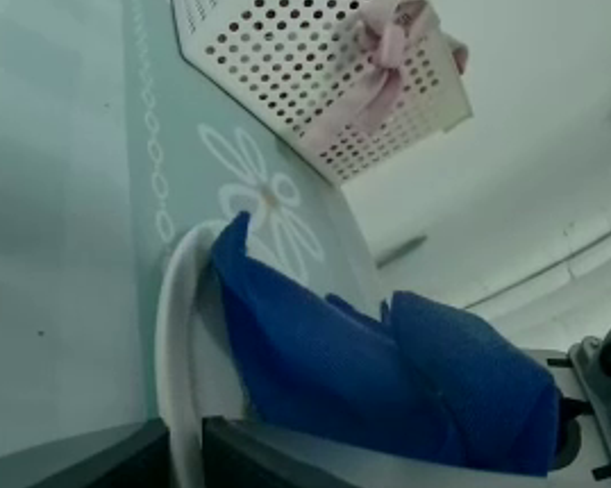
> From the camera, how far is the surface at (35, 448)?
around 6.0 cm
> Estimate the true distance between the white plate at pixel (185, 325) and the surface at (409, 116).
around 41.0 cm
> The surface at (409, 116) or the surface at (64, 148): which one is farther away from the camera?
the surface at (409, 116)
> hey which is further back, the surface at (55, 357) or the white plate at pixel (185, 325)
the white plate at pixel (185, 325)
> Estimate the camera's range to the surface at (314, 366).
around 14.2 cm
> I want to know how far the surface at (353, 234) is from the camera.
around 49.4 cm
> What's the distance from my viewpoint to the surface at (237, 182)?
around 24.9 cm
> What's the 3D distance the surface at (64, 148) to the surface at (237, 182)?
around 14.0 cm
